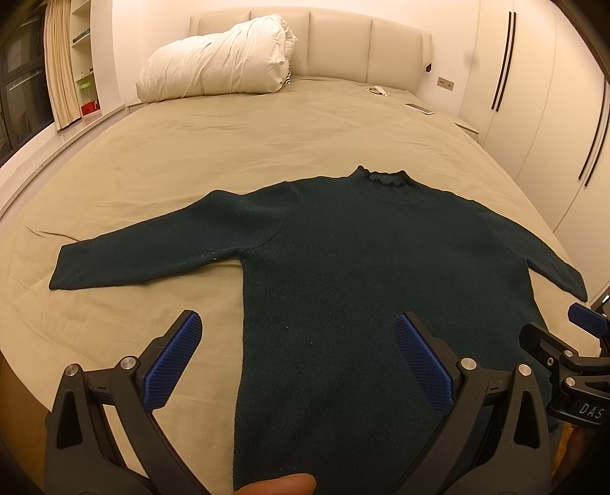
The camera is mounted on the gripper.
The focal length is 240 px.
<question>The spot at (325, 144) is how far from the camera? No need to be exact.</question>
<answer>57cm</answer>
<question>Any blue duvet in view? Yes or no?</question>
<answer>no</answer>
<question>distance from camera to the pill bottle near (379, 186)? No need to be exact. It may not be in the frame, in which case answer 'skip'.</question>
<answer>skip</answer>
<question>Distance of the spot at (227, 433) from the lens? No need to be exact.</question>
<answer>17cm</answer>
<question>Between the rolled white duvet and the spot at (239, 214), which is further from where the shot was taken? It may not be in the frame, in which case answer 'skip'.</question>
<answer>the rolled white duvet</answer>
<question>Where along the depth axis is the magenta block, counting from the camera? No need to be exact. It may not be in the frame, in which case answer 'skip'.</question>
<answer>skip</answer>
